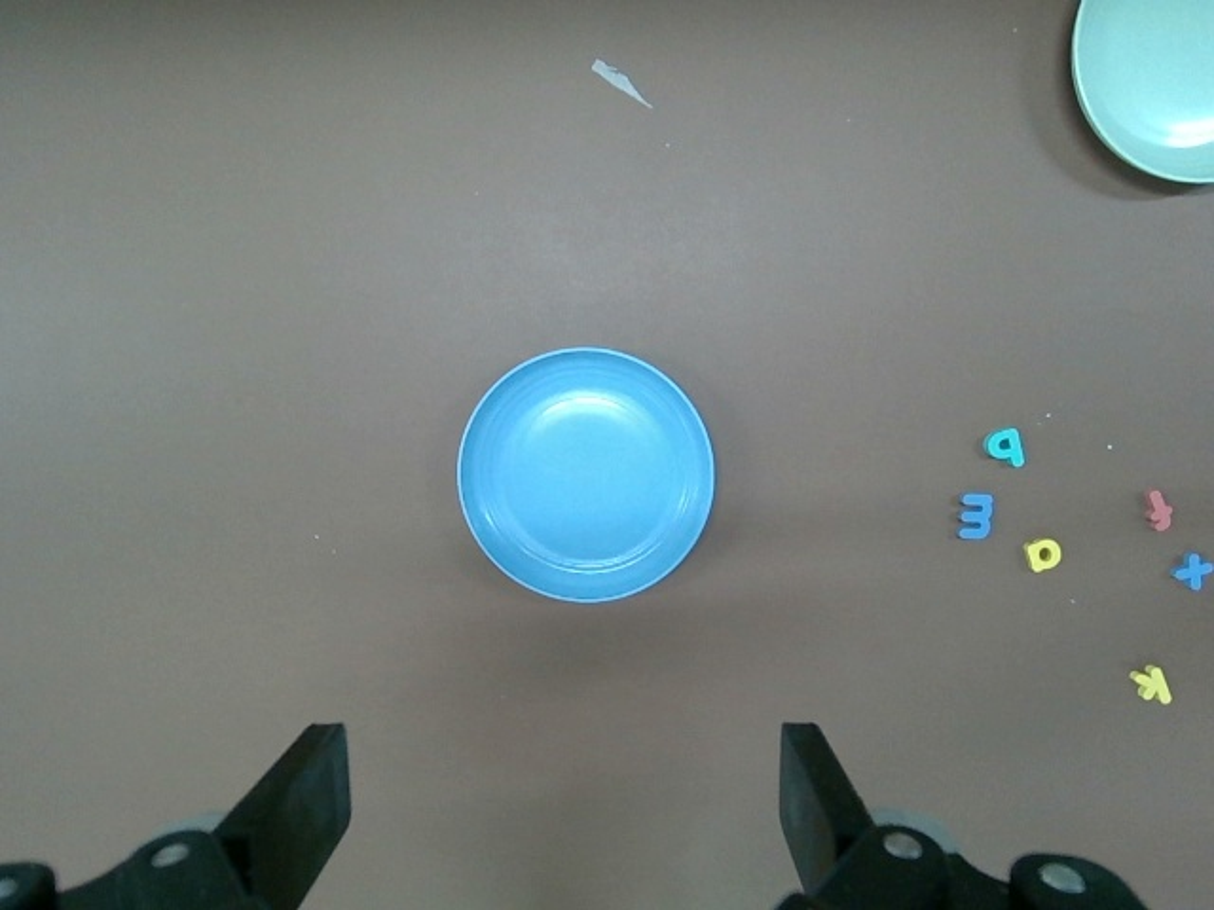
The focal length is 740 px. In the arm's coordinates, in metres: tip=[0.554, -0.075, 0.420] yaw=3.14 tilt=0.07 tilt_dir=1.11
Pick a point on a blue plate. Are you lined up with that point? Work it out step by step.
Blue plate: at (583, 450)
Where the gripper would land: (616, 462)
Offset right in the image: about -0.026 m
Offset up in the image: about 0.010 m
Image right, in the arm's axes = (cos(yaw), sin(yaw)) = (cos(3.14), sin(3.14)) = (-1.000, 0.002)
Image up, in the arm's axes = (-sin(yaw), cos(yaw)) = (-0.002, -1.000)
Move = offset right * image right + offset up * image up = -0.026 * (-1.000, 0.002) + 0.010 * (-0.002, -1.000) = (0.026, -0.010) m
New position = tip + move = (0.554, -0.075) + (0.026, -0.010) = (0.580, -0.085) m
Distance to move = sqrt(0.026^2 + (-0.010)^2) = 0.028 m
Lined up (within 0.02 m)? 0.028 >= 0.02, so no
